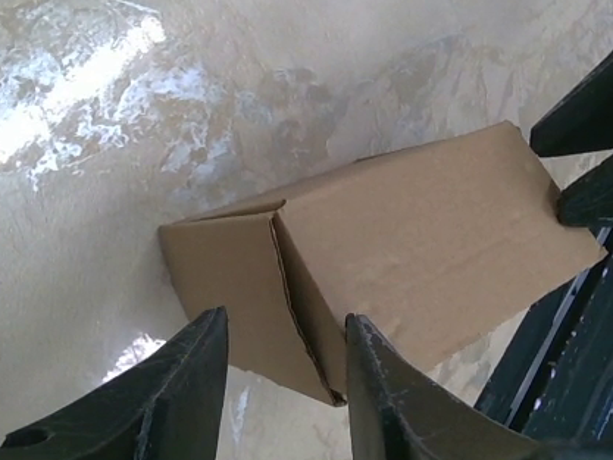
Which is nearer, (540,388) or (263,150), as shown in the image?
(263,150)

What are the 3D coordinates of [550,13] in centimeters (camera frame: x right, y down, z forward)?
(17.0, -15.1, 39.4)

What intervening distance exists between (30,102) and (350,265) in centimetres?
14.7

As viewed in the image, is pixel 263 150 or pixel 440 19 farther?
pixel 440 19

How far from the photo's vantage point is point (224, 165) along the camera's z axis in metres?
0.26

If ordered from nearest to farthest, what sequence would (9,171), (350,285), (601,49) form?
1. (350,285)
2. (9,171)
3. (601,49)

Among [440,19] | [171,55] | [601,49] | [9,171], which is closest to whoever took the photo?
[9,171]

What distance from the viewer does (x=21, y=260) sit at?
217mm

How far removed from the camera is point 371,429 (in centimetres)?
8.6

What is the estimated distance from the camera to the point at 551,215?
19.6 cm

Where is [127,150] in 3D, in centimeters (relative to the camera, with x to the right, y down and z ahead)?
(-7.5, -3.3, 24.0)

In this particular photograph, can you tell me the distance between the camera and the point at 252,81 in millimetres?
271

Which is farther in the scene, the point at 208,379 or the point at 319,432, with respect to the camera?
the point at 319,432

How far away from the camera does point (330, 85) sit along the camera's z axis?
0.29 meters

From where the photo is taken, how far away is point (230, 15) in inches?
10.52

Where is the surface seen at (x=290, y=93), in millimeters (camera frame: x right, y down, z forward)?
(-8, -67, 282)

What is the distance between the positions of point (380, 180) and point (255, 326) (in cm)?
6.4

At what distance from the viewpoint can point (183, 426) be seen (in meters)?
0.09

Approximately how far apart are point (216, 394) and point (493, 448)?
0.07m

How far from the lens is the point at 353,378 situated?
11.4 cm

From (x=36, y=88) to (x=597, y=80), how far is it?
0.21 m

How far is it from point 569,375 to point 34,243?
0.33m

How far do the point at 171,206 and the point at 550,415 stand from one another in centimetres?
27.6
